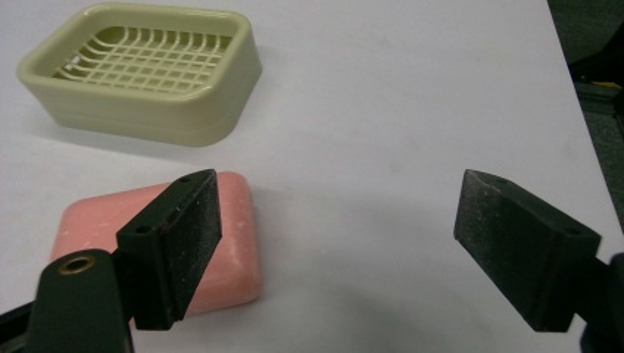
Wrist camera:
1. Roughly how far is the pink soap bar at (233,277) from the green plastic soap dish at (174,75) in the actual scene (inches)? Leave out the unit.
5.5
